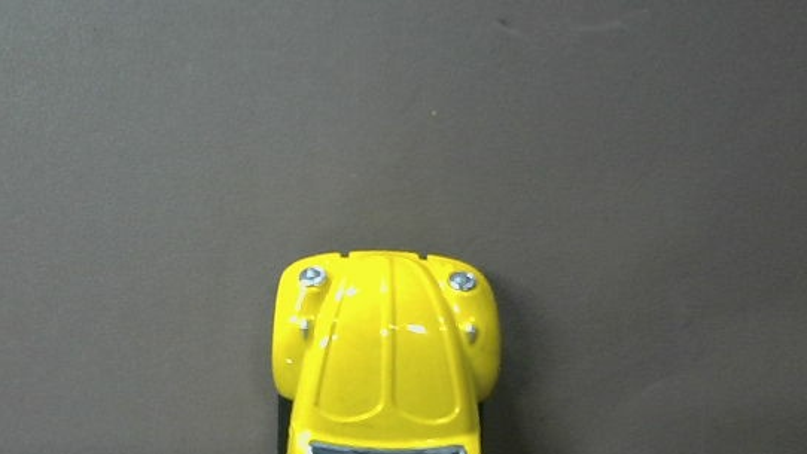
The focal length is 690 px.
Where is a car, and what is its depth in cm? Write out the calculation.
Location: (386, 337)
Edges: (274, 382), (480, 403)
Apparent size = sqrt((480 - 274)**2 + (403 - 382)**2) = 207 px
Actual size ~ 4.1 cm
Depth = focal length * actual size / apparent size = 690 * 4.1 / 207 = 13.7 cm
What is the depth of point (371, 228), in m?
0.163
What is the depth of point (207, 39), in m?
0.165
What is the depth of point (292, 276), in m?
0.141
